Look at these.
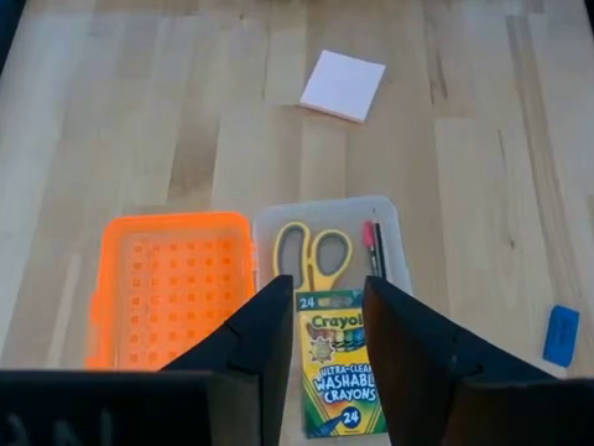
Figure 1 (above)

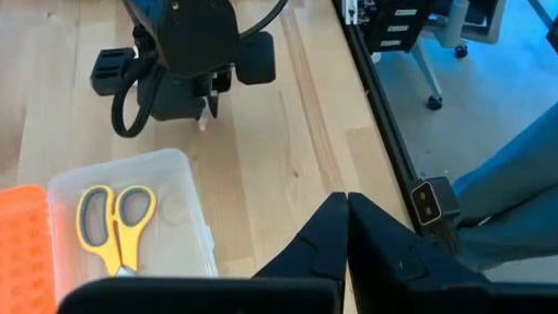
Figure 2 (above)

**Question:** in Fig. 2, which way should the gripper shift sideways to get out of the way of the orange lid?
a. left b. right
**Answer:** b. right

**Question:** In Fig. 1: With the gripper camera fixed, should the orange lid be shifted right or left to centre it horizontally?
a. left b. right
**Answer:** b. right

